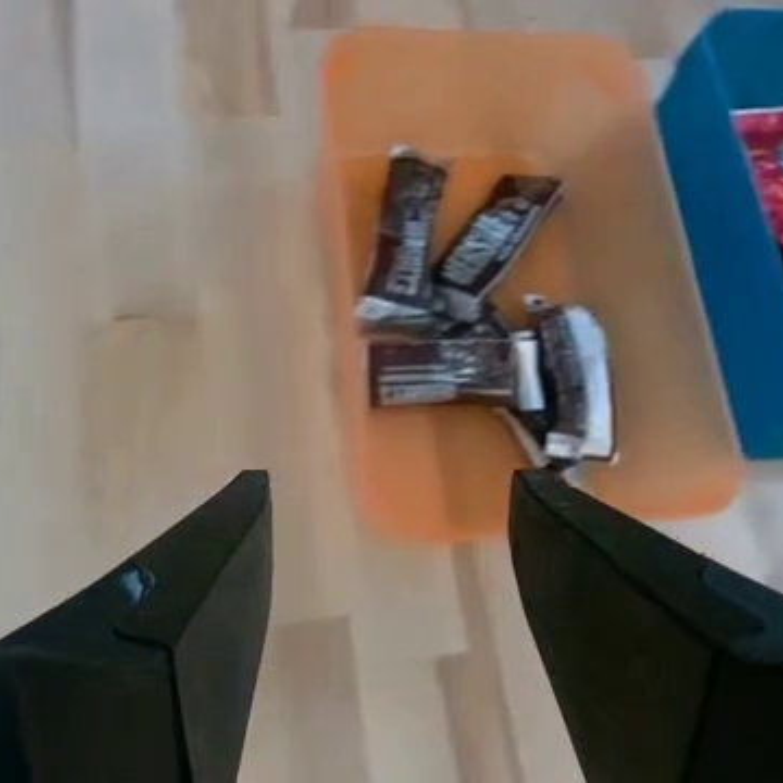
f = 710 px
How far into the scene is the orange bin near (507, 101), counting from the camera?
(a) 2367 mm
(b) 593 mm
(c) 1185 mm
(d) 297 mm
d
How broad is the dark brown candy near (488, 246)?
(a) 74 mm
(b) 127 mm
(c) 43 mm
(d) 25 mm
d
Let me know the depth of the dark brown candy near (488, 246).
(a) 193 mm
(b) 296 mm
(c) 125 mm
b
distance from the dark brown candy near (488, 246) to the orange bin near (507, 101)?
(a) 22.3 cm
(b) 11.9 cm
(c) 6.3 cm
c
